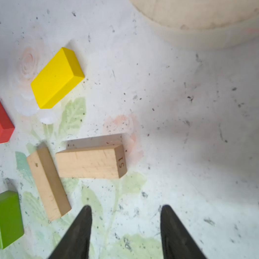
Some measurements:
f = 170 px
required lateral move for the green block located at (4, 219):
left
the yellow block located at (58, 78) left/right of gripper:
left
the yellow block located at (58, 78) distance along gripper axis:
9.9 cm
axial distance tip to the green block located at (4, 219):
8.4 cm
